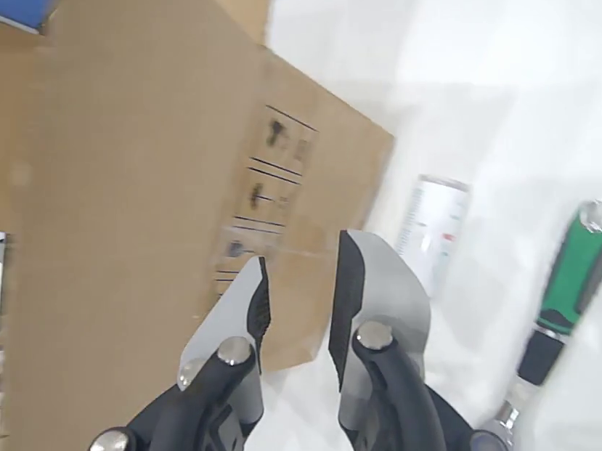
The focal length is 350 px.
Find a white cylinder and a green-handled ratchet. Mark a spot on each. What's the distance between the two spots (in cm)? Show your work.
White cylinder: at (436, 222), depth ≈ 26.3 cm
Green-handled ratchet: at (575, 265), depth ≈ 21.1 cm
Difference across the image ≈ 7.6 cm
Depth difference = 26.3 − 21.1 = 5.2 cm
Distance = √(difference across the image² + depth difference²) = √(7.6² + 5.2²) = 9.2 cm
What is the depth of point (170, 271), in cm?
19.2
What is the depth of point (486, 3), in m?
0.274
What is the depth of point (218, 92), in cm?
17.3
